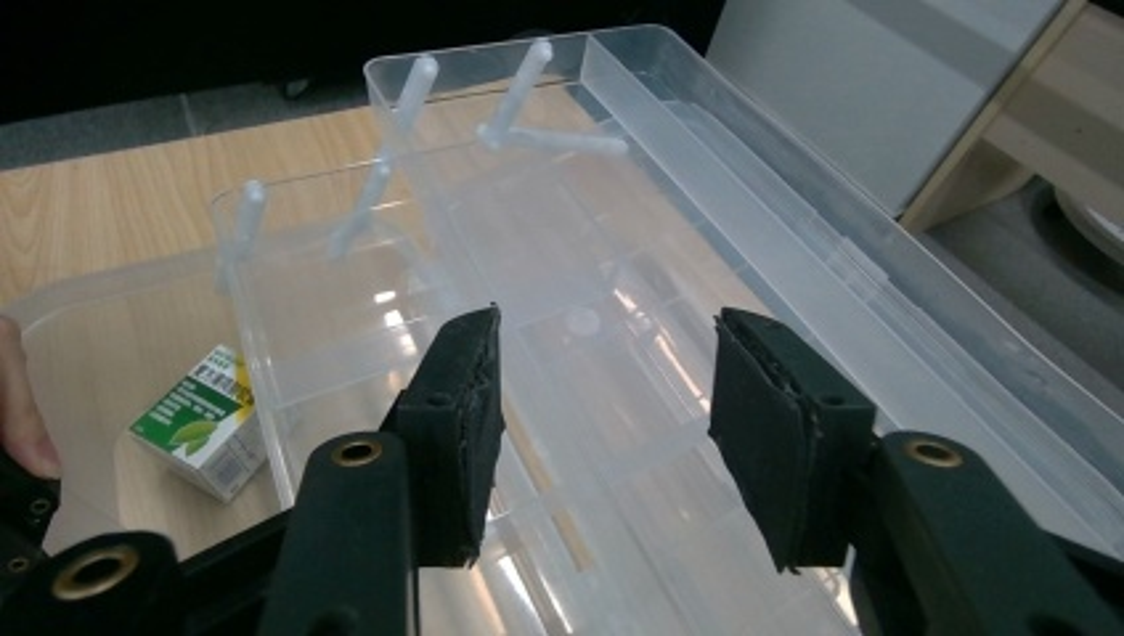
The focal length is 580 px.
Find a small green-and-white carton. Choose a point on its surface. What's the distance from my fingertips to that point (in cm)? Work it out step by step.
Where the fingertips would meet: at (606, 361), depth: about 11.2 cm
Small green-and-white carton: at (205, 414), depth: about 28.6 cm
Forward = object depth - fingertip depth = 28.6 - 11.2 = 17.4 cm
Right of the fingertips: about -18.6 cm
Down from the fingertips: about 3.9 cm
Straight-line distance = sqrt(forward^2 + right^2 + down^2) = sqrt(17.4^2 + (-18.6)^2 + 3.9^2) = 25.8 cm
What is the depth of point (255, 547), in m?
0.064
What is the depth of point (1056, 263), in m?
1.368
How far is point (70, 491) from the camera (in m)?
0.302
